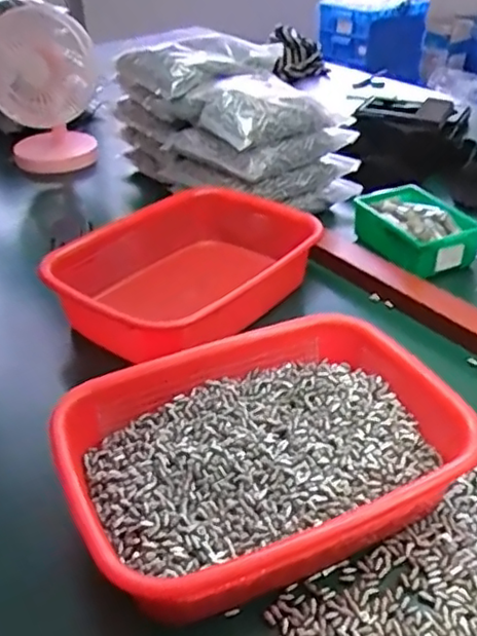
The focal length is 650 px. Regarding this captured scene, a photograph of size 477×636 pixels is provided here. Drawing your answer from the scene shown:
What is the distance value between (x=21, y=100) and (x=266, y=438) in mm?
748

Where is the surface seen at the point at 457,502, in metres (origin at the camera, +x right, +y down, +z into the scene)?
(0.168, 0.142, 0.499)

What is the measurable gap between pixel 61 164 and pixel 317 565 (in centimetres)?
84.3

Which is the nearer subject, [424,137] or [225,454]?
[225,454]

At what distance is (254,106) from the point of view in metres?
0.80

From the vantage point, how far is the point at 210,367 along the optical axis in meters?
0.55

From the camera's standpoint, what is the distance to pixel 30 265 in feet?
3.69

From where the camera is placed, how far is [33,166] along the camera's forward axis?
1.07 metres

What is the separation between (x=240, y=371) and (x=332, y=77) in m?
1.26

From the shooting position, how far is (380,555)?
0.46 metres

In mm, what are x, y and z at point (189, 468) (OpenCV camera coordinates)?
(-36, 110, 478)

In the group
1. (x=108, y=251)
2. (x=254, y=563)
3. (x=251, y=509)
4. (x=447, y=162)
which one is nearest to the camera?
(x=254, y=563)

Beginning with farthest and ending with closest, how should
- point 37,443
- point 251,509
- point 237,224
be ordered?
point 37,443
point 237,224
point 251,509

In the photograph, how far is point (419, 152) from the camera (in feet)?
3.39

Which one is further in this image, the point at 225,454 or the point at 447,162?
the point at 447,162

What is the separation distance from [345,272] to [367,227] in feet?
0.36

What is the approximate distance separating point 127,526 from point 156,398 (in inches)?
4.93

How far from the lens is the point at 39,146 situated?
1.10 metres

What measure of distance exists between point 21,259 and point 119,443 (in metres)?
0.71

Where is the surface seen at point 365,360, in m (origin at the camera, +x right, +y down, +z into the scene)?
(0.111, 0.037, 0.571)

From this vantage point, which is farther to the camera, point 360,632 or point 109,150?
point 109,150

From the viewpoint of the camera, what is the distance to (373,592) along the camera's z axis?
0.44 meters

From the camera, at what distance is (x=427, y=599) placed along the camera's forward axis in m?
0.43
